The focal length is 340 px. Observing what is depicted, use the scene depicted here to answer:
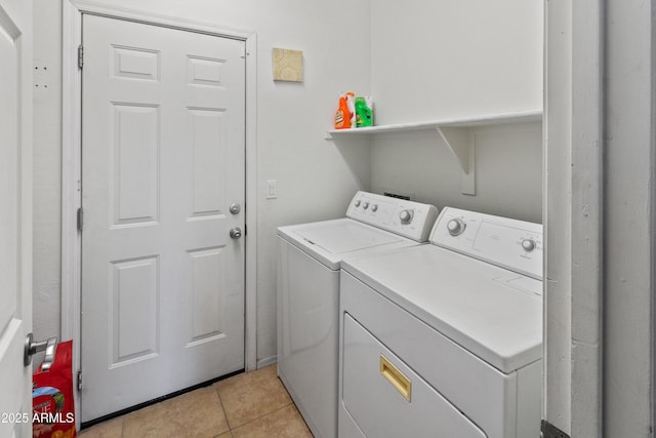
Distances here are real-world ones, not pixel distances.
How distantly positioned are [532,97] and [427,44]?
0.76 metres

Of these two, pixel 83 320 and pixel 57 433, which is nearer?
pixel 57 433

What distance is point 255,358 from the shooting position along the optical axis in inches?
86.7

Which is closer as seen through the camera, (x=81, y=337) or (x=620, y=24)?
(x=620, y=24)

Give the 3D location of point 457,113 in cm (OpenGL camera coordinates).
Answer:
(69, 56, -180)

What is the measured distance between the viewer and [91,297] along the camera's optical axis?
1738 mm

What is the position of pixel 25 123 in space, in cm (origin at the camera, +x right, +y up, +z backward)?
(-69, 22, -77)

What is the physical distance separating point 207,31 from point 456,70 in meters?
1.38

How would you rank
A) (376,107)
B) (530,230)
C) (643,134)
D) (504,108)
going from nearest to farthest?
(643,134) < (530,230) < (504,108) < (376,107)

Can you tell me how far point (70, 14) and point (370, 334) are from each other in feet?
6.43

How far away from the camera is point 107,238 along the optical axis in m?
1.75

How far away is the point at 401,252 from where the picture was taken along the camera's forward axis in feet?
4.92

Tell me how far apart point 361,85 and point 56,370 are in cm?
234

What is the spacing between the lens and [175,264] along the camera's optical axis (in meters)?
1.93

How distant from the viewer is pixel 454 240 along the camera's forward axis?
4.99 feet

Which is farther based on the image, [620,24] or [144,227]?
[144,227]

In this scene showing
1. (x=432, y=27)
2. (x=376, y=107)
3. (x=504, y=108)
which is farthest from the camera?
(x=376, y=107)

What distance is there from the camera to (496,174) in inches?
64.3

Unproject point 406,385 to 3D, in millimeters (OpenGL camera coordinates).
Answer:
(239, -507, -1033)

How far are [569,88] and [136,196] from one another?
6.28 feet

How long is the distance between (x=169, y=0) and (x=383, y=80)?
4.41 feet

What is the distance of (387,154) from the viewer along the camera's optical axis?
2.34 m

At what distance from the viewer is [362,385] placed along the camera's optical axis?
125cm
